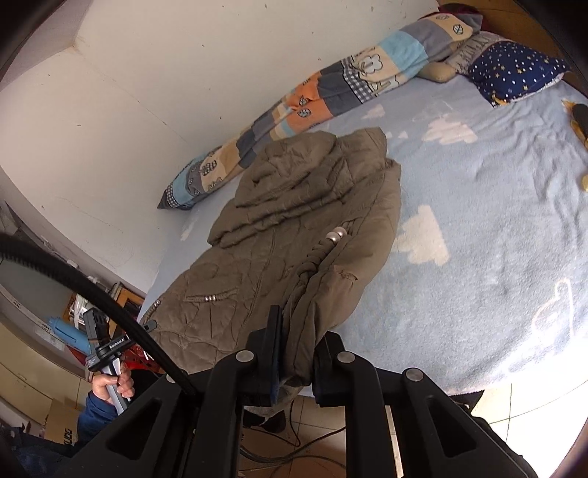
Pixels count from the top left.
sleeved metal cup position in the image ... Not in view.
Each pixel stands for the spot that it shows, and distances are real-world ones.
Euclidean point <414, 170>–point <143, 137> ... 1520 millimetres.
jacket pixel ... <294, 228>
